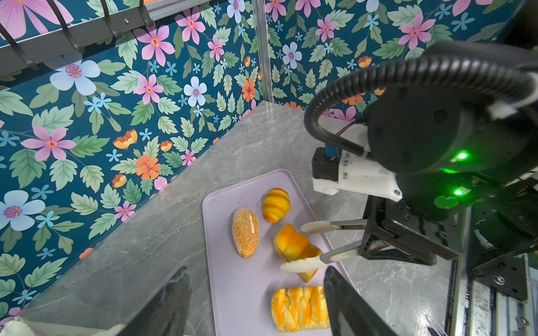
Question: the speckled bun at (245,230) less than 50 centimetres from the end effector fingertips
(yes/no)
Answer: yes

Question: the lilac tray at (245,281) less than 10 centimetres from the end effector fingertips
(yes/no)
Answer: no

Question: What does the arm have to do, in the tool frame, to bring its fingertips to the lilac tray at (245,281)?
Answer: 2.3 centimetres to the left / 28.5 centimetres down / 19.2 centimetres forward

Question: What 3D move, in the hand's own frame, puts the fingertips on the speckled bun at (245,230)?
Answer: 2.4 centimetres to the left / 21.0 centimetres down / 25.4 centimetres forward

